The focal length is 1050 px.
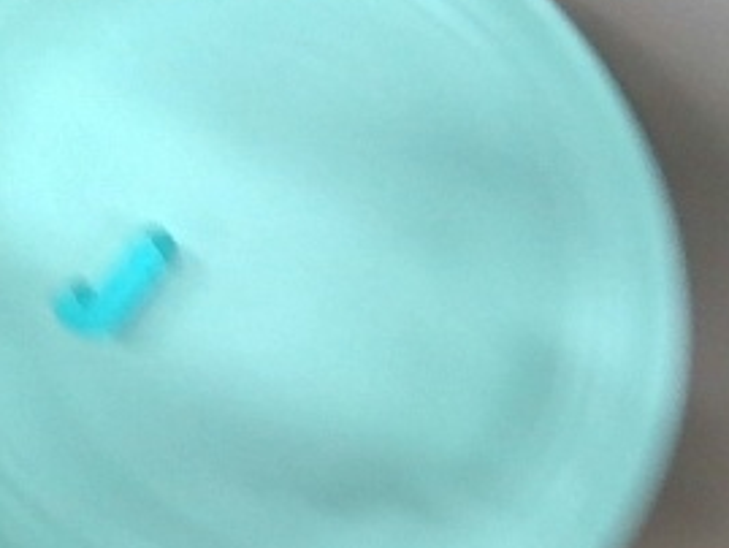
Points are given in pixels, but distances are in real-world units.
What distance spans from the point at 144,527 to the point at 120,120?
103 millimetres

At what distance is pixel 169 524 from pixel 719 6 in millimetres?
179

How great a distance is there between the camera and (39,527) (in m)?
0.271

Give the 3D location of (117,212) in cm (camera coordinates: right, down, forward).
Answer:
(-5.7, -1.4, 24.9)

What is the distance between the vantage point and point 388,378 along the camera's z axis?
247mm

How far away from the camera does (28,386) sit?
26.5 centimetres

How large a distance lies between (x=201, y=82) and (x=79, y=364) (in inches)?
3.04

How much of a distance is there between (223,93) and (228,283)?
44mm

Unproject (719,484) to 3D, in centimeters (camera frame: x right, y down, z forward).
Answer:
(8.4, 5.0, 24.2)

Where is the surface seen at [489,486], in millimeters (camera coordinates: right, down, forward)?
(30, 51, 245)

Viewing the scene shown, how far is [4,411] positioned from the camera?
0.878ft

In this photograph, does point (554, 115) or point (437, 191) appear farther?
point (437, 191)

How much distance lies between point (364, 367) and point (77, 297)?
0.232 feet

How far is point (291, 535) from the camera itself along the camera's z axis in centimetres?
26.3

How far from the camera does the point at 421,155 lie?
0.751 feet

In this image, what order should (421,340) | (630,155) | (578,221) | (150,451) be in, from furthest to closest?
(150,451), (421,340), (578,221), (630,155)

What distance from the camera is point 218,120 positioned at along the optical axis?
9.33 inches

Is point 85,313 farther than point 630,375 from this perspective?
Yes

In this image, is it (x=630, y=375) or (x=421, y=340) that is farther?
(x=421, y=340)

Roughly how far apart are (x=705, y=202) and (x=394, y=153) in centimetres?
6.8

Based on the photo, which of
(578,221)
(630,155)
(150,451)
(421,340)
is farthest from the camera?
(150,451)

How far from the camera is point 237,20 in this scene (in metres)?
0.228

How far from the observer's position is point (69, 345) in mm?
261
